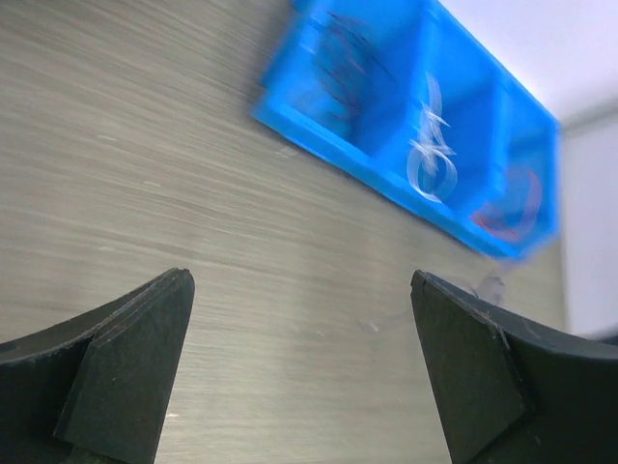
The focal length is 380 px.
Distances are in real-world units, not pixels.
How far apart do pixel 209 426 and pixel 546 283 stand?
0.665m

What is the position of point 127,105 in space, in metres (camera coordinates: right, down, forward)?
(-0.173, -0.121, 0.356)

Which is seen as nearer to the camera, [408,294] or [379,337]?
[379,337]

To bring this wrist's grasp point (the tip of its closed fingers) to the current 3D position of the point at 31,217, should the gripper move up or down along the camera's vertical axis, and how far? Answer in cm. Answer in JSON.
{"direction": "up", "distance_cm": 3.2}

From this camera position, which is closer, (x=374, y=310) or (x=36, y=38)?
(x=36, y=38)

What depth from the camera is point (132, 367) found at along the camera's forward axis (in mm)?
98

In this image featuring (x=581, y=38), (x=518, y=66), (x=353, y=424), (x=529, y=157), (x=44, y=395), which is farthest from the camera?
(x=518, y=66)

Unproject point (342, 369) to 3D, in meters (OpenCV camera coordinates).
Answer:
(0.037, 0.157, 0.438)

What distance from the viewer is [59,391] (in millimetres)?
69

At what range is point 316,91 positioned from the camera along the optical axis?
1.581 ft

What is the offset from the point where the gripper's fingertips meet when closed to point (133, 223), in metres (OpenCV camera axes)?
(-0.157, -0.028, 0.194)

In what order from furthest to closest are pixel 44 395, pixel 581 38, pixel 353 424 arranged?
pixel 581 38 → pixel 353 424 → pixel 44 395

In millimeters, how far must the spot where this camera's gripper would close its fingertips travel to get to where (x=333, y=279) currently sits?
307

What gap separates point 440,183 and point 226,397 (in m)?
0.401

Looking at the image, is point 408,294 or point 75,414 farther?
point 408,294

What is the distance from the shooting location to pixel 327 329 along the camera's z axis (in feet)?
1.433

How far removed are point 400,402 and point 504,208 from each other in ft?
1.172

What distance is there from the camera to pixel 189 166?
38.0 cm

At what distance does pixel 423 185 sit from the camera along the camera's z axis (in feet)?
1.825

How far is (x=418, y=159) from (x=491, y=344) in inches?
19.42

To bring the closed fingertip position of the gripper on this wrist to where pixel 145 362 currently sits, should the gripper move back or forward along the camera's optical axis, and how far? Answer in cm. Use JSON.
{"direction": "back", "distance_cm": 4.4}

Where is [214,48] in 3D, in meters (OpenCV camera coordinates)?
(-0.105, -0.205, 0.417)

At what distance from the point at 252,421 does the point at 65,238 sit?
0.241 m

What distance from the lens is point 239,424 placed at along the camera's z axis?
36.5cm

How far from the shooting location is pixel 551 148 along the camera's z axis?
1.941 feet

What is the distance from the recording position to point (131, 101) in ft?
1.178

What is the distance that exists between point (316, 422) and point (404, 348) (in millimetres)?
155
